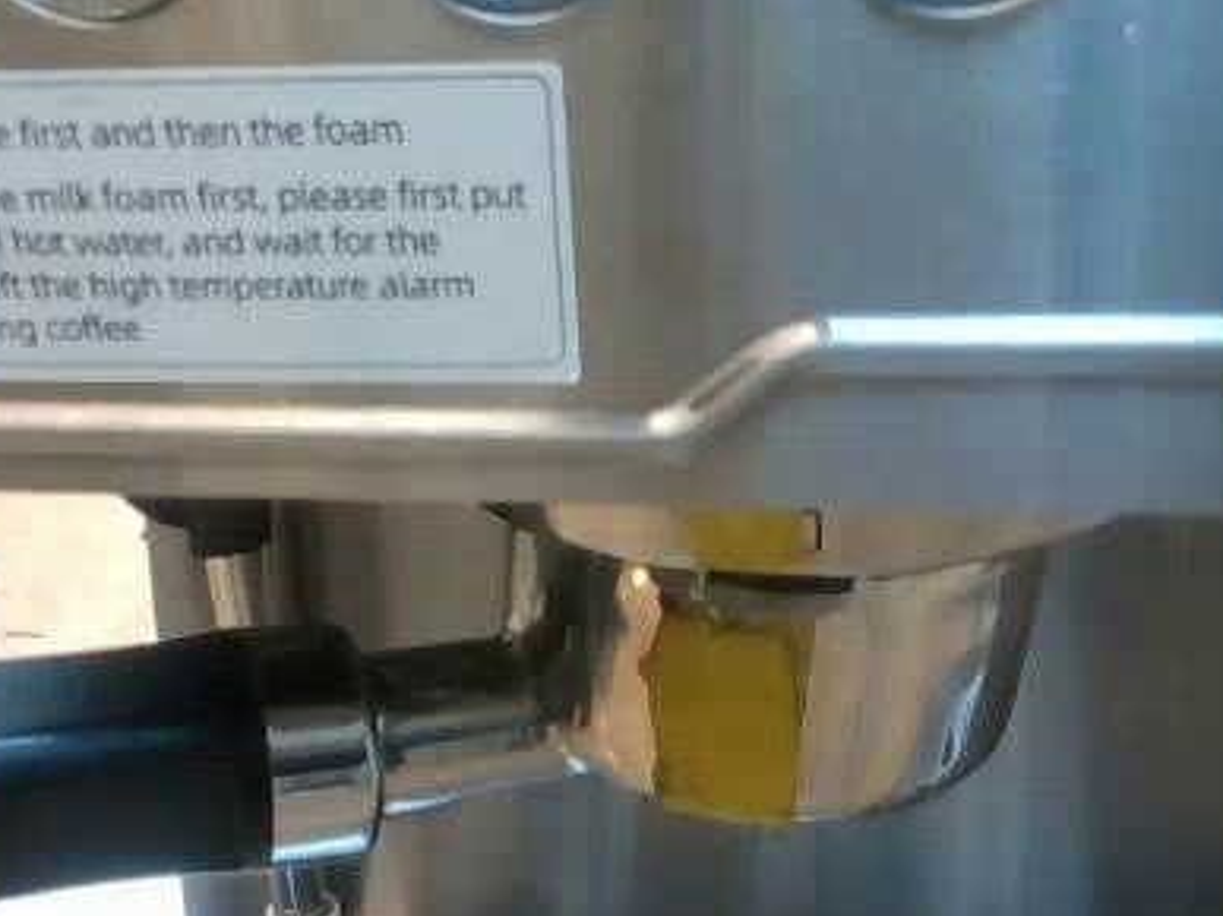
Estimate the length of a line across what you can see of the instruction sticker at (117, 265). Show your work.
Real size ≈ 2.5 cm
Edge pixels: (115, 73), (119, 379)
Apparent size = √((119 - 115)² + (379 - 73)²) = 306 px
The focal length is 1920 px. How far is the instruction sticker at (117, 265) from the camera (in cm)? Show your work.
Distance from the camera = focal length · real size / apparent size = 1920 · 2.5 / 306 = 15.7 cm
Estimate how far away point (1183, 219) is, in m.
0.140
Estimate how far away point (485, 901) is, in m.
0.323
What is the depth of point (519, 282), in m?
0.149
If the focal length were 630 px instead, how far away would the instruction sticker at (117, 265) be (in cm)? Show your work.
Distance from the camera = focal length · real size / apparent size = 630 · 2.5 / 306 = 5.1 cm
